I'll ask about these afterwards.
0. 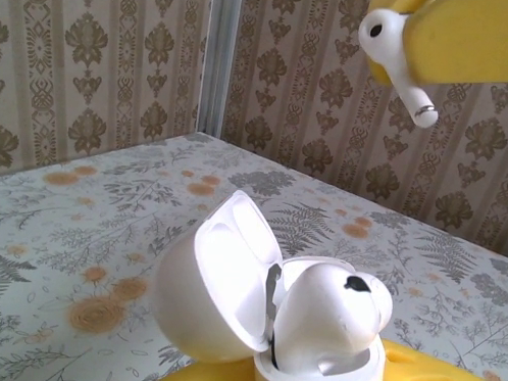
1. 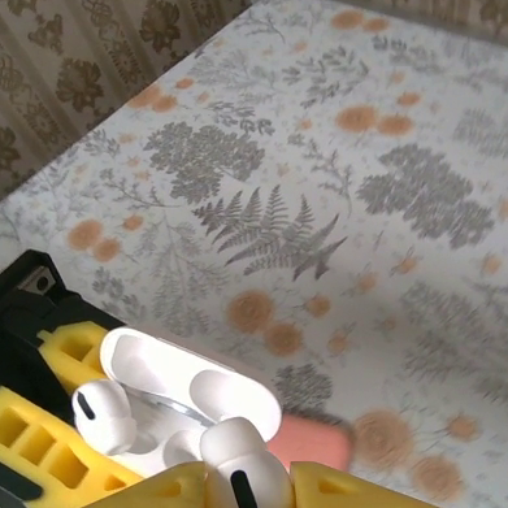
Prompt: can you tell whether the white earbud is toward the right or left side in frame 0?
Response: right

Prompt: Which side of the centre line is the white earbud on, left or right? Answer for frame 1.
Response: left

